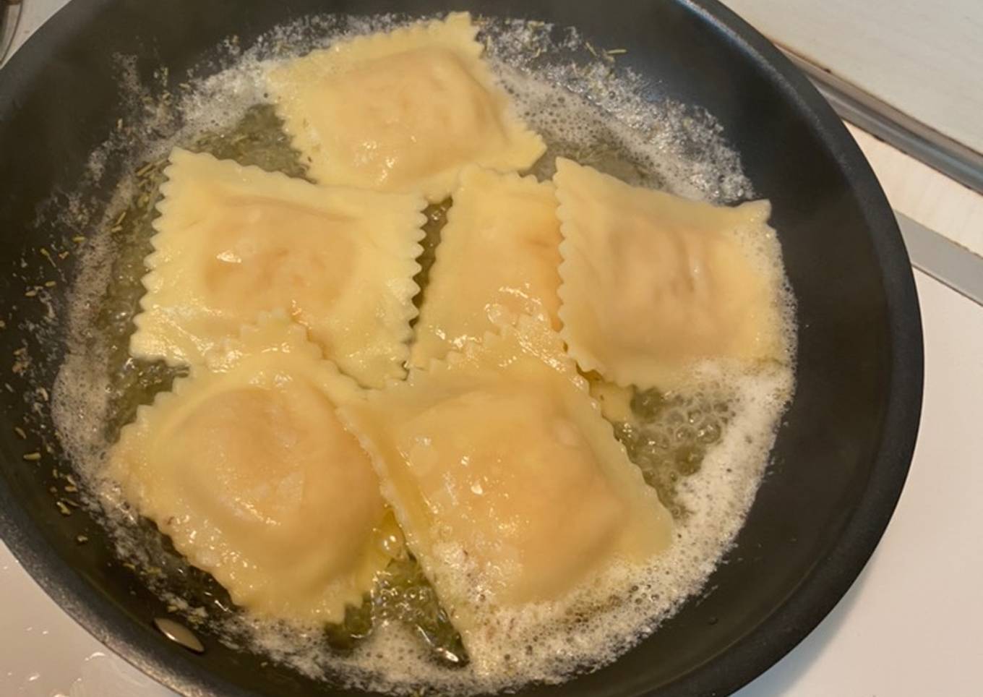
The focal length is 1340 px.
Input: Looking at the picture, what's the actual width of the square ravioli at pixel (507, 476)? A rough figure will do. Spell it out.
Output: seven centimetres
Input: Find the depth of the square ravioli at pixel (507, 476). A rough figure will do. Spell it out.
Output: thirty-four centimetres
